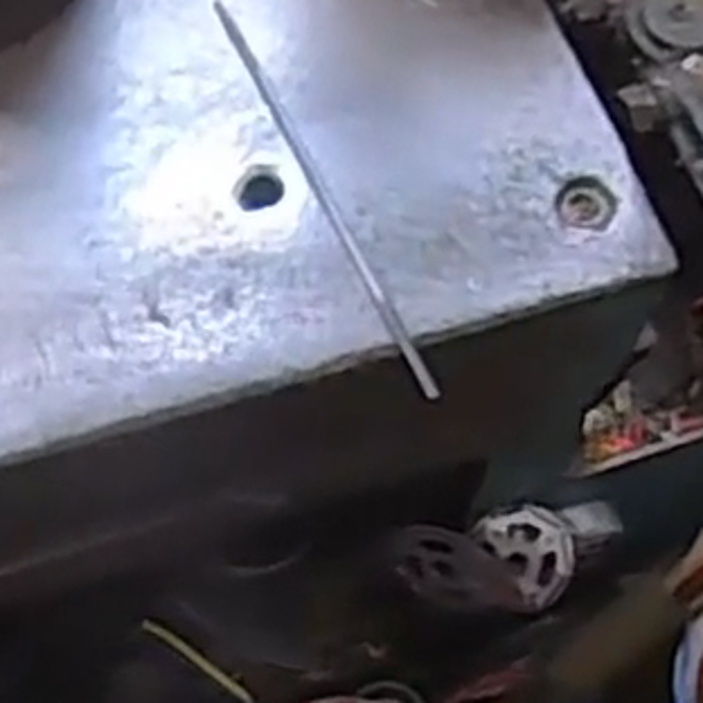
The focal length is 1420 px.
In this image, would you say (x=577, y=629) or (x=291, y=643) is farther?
(x=577, y=629)

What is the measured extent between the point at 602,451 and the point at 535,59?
0.202 metres

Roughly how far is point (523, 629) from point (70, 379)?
0.454m

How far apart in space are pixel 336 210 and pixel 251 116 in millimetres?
44

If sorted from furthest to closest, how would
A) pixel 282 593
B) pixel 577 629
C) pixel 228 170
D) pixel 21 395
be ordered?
pixel 577 629 > pixel 282 593 > pixel 228 170 > pixel 21 395

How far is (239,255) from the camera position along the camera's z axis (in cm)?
43.6

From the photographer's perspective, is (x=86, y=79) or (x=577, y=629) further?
(x=577, y=629)

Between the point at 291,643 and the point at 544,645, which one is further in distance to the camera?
the point at 544,645

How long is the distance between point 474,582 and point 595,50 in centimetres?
23.4

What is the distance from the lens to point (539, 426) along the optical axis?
546 mm

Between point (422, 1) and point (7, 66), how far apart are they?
0.464 feet

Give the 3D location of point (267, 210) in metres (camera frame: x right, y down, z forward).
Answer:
(-0.026, -0.044, 0.444)

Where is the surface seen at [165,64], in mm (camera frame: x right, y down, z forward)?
(-61, -94, 464)

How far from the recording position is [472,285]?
43.6cm

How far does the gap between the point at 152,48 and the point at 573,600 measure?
1.470 feet

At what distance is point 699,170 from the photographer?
0.578m

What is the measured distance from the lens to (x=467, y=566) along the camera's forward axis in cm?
61.6

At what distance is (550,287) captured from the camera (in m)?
0.440

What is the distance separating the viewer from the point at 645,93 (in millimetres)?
593

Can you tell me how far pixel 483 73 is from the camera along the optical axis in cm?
47.4

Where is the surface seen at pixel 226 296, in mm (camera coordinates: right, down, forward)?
(-38, -17, 429)

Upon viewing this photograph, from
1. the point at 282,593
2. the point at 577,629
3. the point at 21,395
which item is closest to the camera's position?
the point at 21,395

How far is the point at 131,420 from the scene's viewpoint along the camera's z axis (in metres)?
0.409
